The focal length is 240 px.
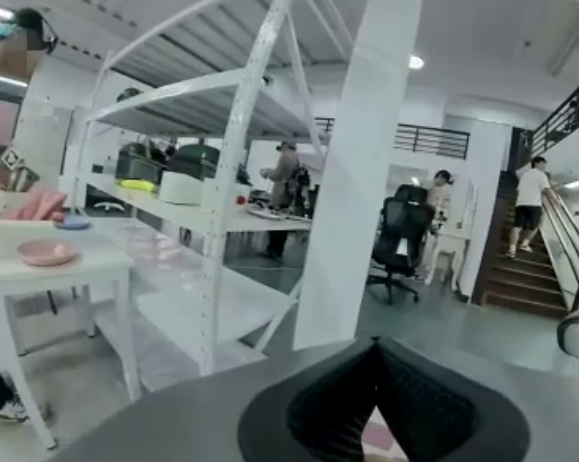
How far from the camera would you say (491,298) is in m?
2.02

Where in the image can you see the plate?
[48,253]

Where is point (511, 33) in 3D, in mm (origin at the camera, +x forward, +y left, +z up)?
(2537, -4185, 4260)

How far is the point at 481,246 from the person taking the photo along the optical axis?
2016 mm

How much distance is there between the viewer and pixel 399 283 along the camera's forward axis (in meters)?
2.27

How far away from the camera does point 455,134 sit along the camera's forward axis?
15.859 ft

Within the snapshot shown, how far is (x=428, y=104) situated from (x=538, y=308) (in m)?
5.63

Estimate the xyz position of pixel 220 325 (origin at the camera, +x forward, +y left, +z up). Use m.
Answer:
(0.903, 0.272, -0.351)

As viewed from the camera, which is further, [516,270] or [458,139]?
[458,139]

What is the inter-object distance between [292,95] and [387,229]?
5.43 metres

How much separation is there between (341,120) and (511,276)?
3076 mm

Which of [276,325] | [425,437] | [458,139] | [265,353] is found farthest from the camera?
[458,139]

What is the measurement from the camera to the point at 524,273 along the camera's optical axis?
206.6cm

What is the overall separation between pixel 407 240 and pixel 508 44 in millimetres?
5567

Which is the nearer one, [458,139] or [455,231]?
[455,231]

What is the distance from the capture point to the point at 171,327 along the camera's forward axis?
85.2 centimetres

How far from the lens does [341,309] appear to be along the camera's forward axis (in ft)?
3.16

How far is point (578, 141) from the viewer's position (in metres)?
1.61
